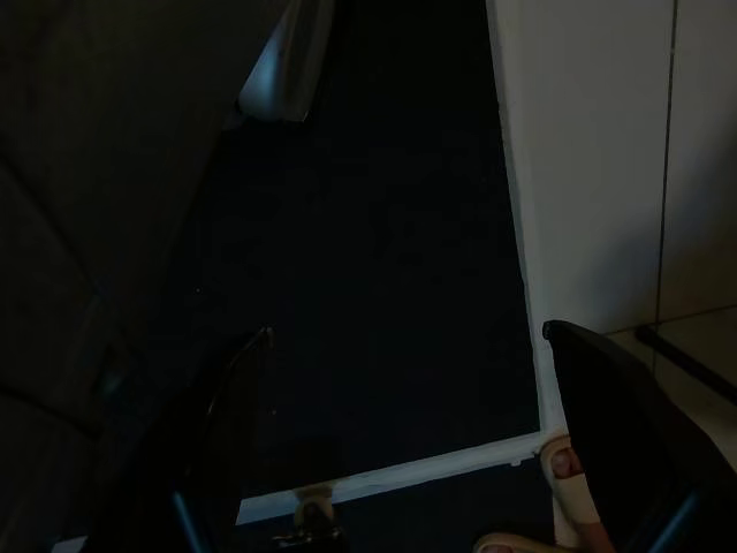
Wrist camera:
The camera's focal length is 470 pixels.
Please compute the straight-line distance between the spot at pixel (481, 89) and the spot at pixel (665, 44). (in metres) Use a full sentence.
From the spot at pixel (481, 89) to the spot at pixel (665, 44) it is 0.221 metres.

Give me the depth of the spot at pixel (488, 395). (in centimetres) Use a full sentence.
The distance between the lens and the spot at pixel (488, 395) is 75.4 centimetres.

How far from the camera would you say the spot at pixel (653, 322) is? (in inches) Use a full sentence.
The spot at pixel (653, 322) has a depth from the camera of 27.7 inches.

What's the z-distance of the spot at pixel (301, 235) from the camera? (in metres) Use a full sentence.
Looking through the camera, the spot at pixel (301, 235) is about 0.620 metres away.

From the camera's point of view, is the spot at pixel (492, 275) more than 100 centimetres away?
no

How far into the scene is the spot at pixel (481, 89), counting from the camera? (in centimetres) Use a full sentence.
From the viewpoint of this photo, the spot at pixel (481, 89) is 54.7 centimetres away.

